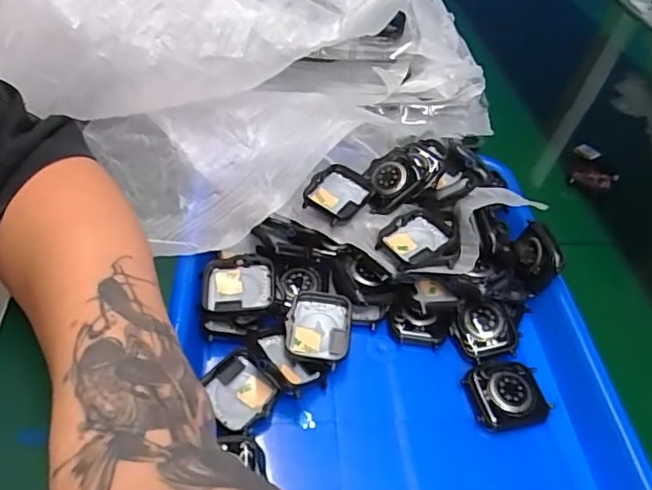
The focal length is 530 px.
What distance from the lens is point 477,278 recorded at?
0.329 metres

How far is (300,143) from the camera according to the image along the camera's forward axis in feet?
1.160

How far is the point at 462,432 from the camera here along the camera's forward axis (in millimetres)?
313

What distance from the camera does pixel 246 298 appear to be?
32.6 cm

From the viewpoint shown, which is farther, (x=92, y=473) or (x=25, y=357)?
(x=25, y=357)

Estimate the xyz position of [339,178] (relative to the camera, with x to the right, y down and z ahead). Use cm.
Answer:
(1.0, -4.7, 37.0)

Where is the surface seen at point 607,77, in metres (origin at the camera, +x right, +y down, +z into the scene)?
(0.455, -0.270, 0.826)

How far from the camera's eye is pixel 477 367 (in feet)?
1.067

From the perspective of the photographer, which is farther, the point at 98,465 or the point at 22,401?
the point at 22,401

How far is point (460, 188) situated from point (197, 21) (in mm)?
204

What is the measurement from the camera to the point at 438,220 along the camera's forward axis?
0.351 metres

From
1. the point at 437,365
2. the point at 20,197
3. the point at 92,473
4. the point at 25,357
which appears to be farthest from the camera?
the point at 437,365

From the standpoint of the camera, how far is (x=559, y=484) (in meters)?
0.294

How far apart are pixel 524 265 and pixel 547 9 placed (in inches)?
23.14

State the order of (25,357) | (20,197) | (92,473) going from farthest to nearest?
(25,357) → (20,197) → (92,473)

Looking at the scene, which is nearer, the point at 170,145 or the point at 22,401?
the point at 22,401

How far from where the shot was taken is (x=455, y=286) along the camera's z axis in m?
0.332

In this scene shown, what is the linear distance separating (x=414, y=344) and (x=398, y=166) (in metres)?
0.120

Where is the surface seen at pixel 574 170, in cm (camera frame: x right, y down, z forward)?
(22.8, -6.9, 47.8)

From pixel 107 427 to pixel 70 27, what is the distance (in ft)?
0.867

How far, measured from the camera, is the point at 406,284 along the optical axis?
33.5cm

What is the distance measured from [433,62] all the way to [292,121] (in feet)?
0.412
